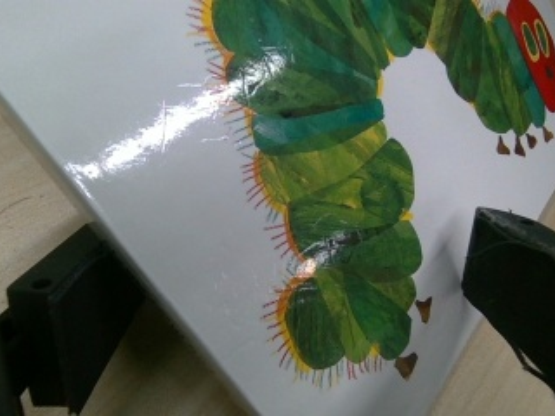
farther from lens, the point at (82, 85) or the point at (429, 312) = the point at (429, 312)
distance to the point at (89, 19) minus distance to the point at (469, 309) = -4 cm
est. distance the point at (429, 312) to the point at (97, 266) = 8 cm
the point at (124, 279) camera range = 8 cm
